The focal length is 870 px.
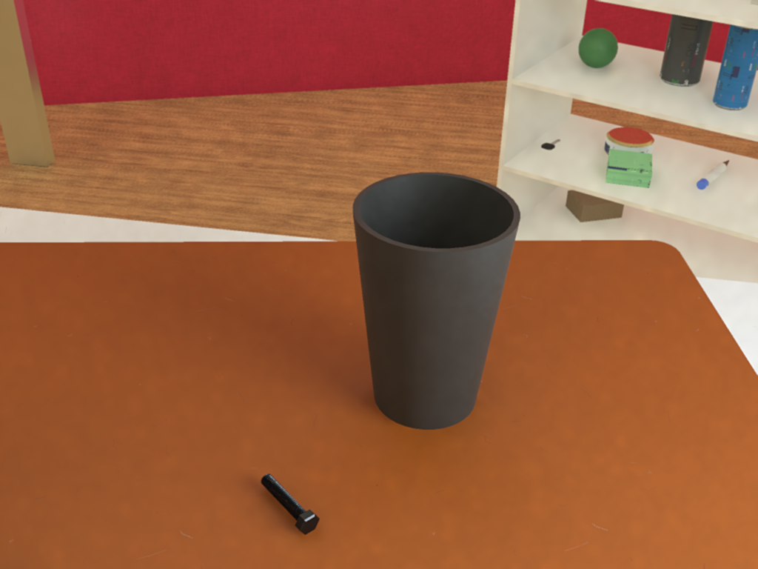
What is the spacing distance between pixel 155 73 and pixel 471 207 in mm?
2380

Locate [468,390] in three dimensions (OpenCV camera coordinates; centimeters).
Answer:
(4.4, 5.2, 43.2)

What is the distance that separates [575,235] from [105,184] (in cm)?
118.5

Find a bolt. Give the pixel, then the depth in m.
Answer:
[291, 505], 0.386 m

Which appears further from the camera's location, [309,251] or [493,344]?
[309,251]

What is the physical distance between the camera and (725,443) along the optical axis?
0.43m

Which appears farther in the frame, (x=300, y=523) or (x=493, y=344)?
(x=493, y=344)

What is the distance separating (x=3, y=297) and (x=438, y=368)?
11.16 inches

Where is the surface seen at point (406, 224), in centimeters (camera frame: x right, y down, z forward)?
(1.4, -3.0, 43.9)

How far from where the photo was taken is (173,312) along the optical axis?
520 mm

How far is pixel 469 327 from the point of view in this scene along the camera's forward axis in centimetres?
40.1

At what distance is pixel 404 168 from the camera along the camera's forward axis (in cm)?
229.2

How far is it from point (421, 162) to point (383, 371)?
193.5cm

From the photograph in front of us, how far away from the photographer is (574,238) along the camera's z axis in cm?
166.5

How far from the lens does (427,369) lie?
41.2 cm

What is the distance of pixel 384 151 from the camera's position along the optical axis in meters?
2.38

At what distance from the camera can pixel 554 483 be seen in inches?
16.13

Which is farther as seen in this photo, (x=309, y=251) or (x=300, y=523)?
(x=309, y=251)
